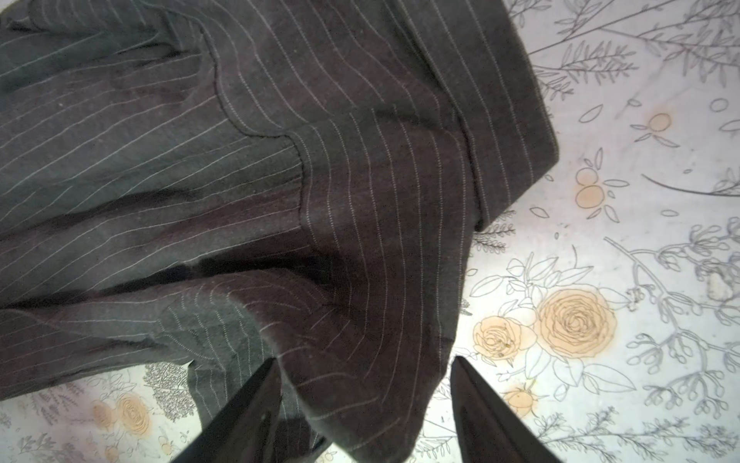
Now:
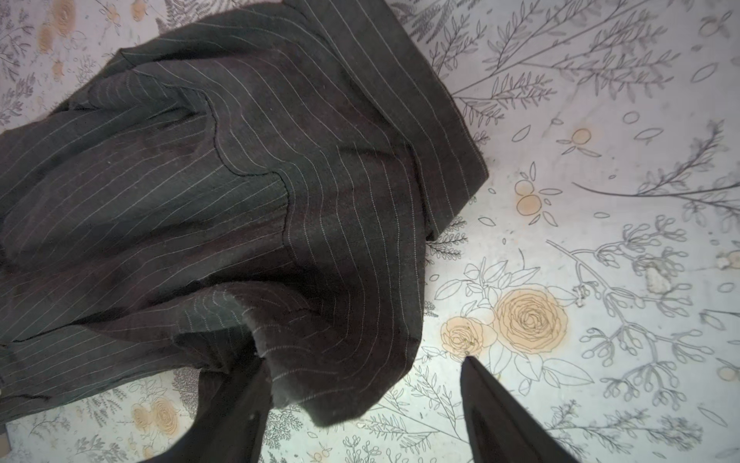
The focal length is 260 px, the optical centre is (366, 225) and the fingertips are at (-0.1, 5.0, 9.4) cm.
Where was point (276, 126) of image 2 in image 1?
[301, 74]
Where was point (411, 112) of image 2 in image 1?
[471, 75]
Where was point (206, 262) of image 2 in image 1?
[195, 241]
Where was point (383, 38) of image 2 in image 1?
out of view
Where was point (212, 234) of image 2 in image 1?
[202, 207]
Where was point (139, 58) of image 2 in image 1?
out of view
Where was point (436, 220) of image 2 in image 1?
[489, 208]
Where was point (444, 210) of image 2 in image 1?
[500, 197]
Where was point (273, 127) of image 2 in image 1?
[296, 75]
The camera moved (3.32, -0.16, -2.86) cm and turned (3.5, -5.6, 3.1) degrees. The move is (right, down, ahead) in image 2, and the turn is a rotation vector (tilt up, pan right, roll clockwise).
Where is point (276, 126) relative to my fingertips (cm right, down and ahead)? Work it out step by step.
Match in image 1: (301, 74)
Lens distortion: small
Corrected for the turn = (301, 74) rotated by (-3.5, 5.6, -3.1) degrees = (322, 100)
Shift in x = 322 − 276 = 46 px
Pixels from centre = 322 − 366 = -44 px
Depth = (focal length × move right − pixels from centre × move ahead) ÷ shift = (260 × 3.32 − (-44) × (-2.86)) ÷ 46 = (863.2 − 125.84) ÷ 46 = 737.36 ÷ 46 = 16.0 cm
Right of the camera ≈ -5.5 cm
Down from the camera ≈ -5.7 cm
Offset = (right, down, depth) − fingertips = (-5.5, -5.7, 16.0) − (-0.1, 5.0, 9.4) = (-5.4, -10.7, 6.6) cm
Between the fingers? no
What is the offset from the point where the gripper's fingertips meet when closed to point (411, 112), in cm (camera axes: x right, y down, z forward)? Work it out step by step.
Match in image 1: (471, 75)
Lens distortion: small
Corrected for the turn = (471, 75) rotated by (-3.5, 5.6, -3.1) degrees = (490, 83)
Shift in x = 490 − 411 = 79 px
Pixels from centre = 490 − 366 = 124 px
Depth = (focal length × move right − pixels from centre × move ahead) ÷ shift = (260 × 3.32 − 124 × (-2.86)) ÷ 79 = (863.2 − (-354.64)) ÷ 79 = 1217.84 ÷ 79 = 15.4 cm
Right of the camera ≈ 2.7 cm
Down from the camera ≈ -6.3 cm
Offset = (right, down, depth) − fingertips = (2.7, -6.3, 15.4) − (-0.1, 5.0, 9.4) = (2.8, -11.3, 6.0) cm
Between the fingers? no
